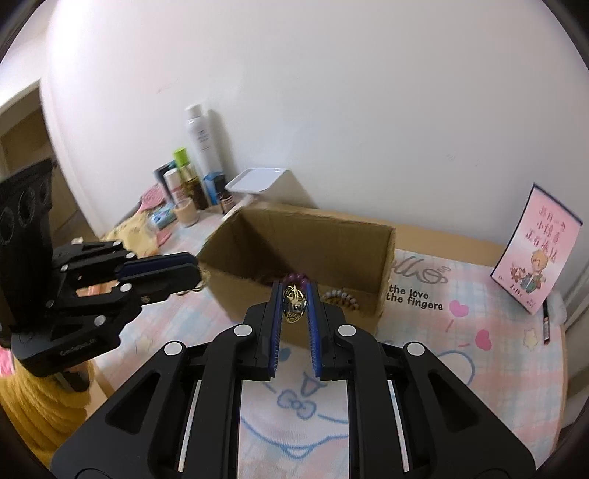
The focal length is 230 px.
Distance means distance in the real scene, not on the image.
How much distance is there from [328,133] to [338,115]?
3.7 cm

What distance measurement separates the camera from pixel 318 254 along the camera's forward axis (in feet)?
0.843

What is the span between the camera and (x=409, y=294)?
10.50 inches

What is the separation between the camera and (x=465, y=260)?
28.6cm

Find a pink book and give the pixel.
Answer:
(538, 254)

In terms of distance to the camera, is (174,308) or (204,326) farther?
(174,308)

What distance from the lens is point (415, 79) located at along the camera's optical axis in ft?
0.771

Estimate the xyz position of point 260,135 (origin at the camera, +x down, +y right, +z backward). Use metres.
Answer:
(-0.193, -0.066, -0.417)

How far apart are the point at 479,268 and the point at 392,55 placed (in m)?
0.349

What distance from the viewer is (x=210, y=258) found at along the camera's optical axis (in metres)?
0.228

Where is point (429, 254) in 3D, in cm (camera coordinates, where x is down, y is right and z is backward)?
(3.4, 21.6, -31.2)

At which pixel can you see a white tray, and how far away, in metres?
(256, 181), 0.417 metres

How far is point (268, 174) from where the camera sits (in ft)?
1.414

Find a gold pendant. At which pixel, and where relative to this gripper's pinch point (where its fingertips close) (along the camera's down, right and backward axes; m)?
[293,304], offset (0.002, -0.001, 0.010)

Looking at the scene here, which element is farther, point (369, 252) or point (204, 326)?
point (204, 326)

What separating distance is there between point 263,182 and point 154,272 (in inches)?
12.25

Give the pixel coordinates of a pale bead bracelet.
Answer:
[342,297]

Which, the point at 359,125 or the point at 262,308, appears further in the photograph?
the point at 359,125

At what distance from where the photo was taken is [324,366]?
67 millimetres

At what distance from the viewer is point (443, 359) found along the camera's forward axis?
0.186m

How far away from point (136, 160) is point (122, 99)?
0.241 metres

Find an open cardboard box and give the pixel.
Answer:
(383, 258)
